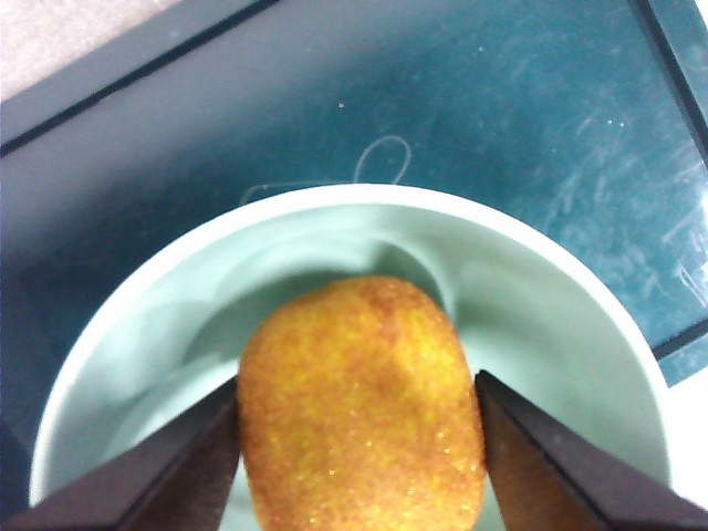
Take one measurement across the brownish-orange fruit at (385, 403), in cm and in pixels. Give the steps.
True size ≈ 5.1 cm
Opposite edges: (239, 403), (476, 403)
Size in pixels = 476 - 239 = 237 px
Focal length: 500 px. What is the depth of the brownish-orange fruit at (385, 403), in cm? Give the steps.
Depth = focal length × true size / size in pixels = 500 × 5.1 / 237 = 10.8 cm
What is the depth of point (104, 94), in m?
0.14
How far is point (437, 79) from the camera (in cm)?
14.6
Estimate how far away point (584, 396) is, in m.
0.11
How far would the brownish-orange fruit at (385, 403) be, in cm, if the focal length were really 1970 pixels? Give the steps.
Depth = focal length × true size / size in pixels = 1970 × 5.1 / 237 = 42.4 cm
